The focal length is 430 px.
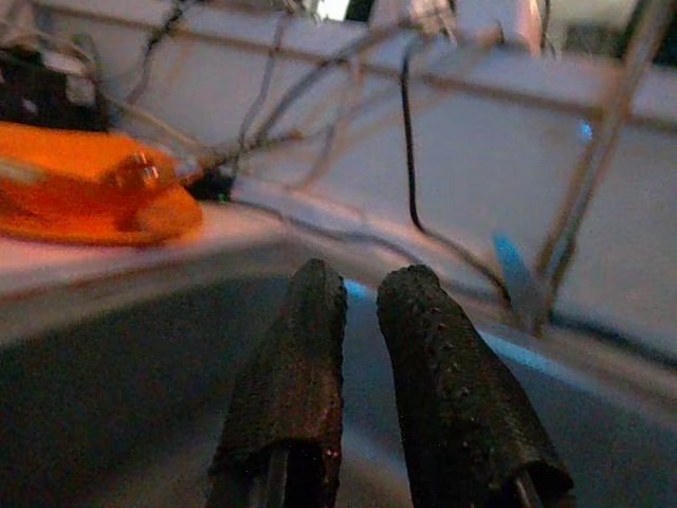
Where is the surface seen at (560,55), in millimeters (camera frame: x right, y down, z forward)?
(191, -166, 360)

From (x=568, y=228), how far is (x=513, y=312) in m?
0.084

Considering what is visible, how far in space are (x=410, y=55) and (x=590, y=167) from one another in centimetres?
19.1

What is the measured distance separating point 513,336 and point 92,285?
0.327m

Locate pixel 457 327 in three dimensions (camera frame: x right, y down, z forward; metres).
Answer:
(0.021, 0.013, 0.073)

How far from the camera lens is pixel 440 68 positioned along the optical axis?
401 mm

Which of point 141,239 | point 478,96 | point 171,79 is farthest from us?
point 171,79

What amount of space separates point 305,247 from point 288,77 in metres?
0.201

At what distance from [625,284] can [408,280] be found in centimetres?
38.4

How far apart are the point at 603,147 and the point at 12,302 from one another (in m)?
0.417

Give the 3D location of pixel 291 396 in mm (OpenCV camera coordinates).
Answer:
(-7, 21, 61)

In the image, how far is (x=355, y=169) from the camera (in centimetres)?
47.5

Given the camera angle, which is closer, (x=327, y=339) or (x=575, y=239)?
(x=327, y=339)

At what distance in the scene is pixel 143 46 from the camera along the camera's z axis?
614mm

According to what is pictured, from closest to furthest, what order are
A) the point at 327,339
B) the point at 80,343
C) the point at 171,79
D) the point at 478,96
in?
the point at 327,339 < the point at 80,343 < the point at 478,96 < the point at 171,79

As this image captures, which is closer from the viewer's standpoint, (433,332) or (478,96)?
(433,332)

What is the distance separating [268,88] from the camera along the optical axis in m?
0.507

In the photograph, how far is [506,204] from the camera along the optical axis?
404 millimetres

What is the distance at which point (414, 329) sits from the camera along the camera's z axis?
2.97 inches

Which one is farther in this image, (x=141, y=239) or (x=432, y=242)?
(x=432, y=242)

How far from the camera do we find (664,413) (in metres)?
0.303

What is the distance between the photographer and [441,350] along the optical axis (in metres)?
0.068

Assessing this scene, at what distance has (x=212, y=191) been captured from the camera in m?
0.534
